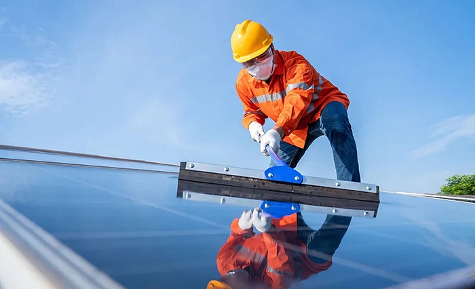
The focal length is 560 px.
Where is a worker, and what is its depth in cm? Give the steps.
Pixel: (290, 101)
Endpoints: (232, 33), (358, 181)
Span in the image = √((358 − 232)² + (181 − 33)²) = 194 px
Actual span ≈ 114.0 cm
Distance = focal length × actual span ÷ span in the image = 560 × 114.0 ÷ 194 = 329.1 cm
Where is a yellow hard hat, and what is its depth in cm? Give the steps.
Pixel: (250, 41)
Endpoints: (233, 55), (264, 27)
Span in the image = √((264 − 233)² + (55 − 27)²) = 42 px
Actual span ≈ 24.3 cm
Distance = focal length × actual span ÷ span in the image = 560 × 24.3 ÷ 42 = 324.0 cm
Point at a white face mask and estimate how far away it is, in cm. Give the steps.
Pixel: (262, 69)
Endpoints: (251, 74), (273, 64)
Span in the image = √((273 − 251)² + (74 − 64)²) = 24 px
Actual span ≈ 14.5 cm
Distance = focal length × actual span ÷ span in the image = 560 × 14.5 ÷ 24 = 338.3 cm
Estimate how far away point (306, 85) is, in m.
3.158
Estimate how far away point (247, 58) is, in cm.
324.1
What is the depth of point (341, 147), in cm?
325.4
